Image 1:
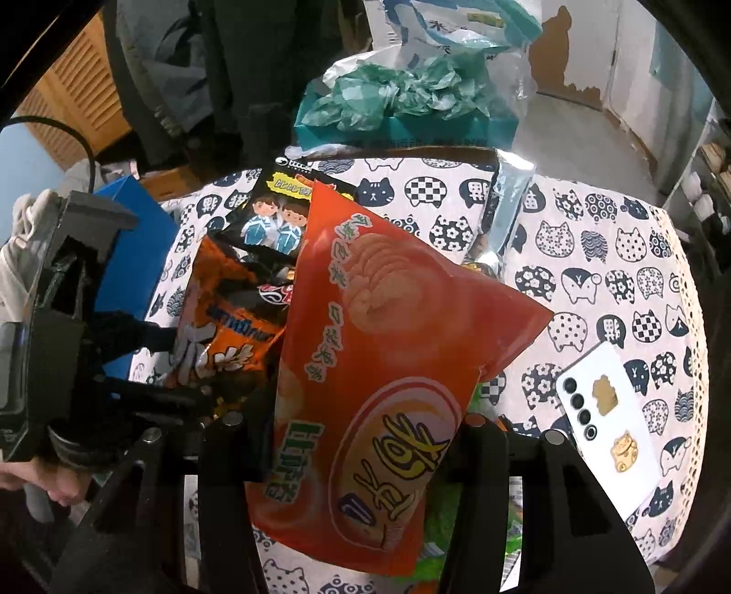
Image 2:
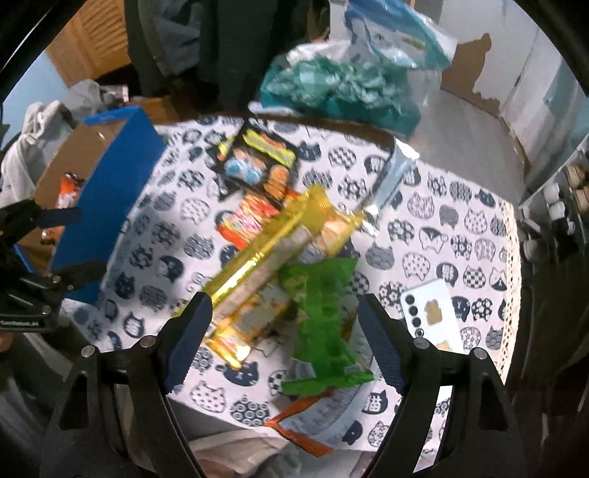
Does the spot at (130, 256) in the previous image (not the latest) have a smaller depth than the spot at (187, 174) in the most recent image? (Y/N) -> Y
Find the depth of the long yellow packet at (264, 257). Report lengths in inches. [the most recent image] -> 9
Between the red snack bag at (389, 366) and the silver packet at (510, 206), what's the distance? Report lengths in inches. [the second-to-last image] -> 8
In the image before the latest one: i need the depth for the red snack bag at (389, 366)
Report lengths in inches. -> 3
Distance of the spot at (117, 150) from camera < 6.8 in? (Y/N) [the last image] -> N
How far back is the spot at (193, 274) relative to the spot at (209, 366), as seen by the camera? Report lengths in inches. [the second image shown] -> 2
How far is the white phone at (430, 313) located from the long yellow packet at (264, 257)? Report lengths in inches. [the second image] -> 8
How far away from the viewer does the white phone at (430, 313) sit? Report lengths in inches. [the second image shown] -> 9
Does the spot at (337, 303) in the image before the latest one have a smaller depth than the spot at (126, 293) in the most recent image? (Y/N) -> Y
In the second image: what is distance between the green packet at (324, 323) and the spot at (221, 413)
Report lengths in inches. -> 6
